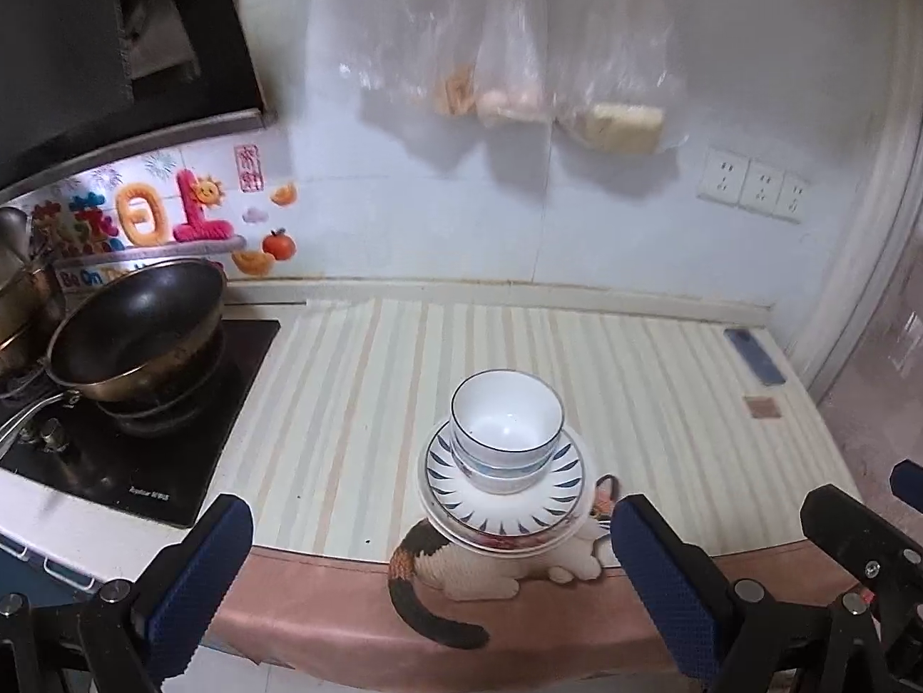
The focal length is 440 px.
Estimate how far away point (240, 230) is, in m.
0.70
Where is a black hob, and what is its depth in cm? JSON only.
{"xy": [155, 478], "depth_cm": 49.6}
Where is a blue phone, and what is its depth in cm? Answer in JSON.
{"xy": [745, 343], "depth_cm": 70.0}
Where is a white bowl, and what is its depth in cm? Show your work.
Pixel: (507, 417)
Edges: (451, 420), (563, 420)
Span in the image = 563 - 451 = 112 px
True span: about 11.6 cm
Distance from the camera = focal length * true span / span in the image = 440 * 11.6 / 112 = 45.6 cm
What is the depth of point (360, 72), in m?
0.45
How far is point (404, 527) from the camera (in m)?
0.47
